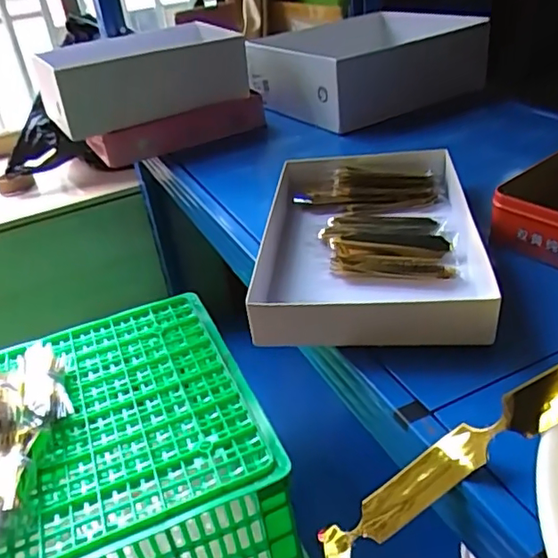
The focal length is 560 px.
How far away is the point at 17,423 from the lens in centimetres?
72.7

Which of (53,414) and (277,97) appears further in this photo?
(277,97)

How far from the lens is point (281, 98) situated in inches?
41.18

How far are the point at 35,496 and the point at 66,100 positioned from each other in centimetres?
57.0

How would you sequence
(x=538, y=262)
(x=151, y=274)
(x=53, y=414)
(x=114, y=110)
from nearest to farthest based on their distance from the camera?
1. (x=538, y=262)
2. (x=53, y=414)
3. (x=114, y=110)
4. (x=151, y=274)

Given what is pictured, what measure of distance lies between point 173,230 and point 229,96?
0.400 metres

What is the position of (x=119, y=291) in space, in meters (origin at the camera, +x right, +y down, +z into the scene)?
(-0.388, 0.029, 1.373)

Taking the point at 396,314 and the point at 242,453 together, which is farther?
the point at 242,453

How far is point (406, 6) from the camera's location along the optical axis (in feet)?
4.030

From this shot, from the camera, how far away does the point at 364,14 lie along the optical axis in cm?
121.6

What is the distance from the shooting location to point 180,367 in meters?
0.869

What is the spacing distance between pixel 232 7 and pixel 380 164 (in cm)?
63.1

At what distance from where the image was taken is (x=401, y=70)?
0.956 meters

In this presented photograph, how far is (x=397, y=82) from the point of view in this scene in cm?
96.9

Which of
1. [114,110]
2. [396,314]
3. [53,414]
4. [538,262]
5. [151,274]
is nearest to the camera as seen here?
[396,314]

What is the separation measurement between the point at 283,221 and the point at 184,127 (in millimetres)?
361

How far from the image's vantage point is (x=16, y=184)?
4.366ft

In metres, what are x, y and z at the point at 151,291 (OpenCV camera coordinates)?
(-0.316, 0.030, 1.391)

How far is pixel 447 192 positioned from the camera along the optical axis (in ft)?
2.225

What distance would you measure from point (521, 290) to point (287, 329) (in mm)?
274

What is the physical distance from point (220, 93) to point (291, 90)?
0.433ft

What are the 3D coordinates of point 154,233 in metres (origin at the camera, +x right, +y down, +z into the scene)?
(-0.289, -0.107, 1.306)

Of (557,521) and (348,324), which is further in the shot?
(348,324)
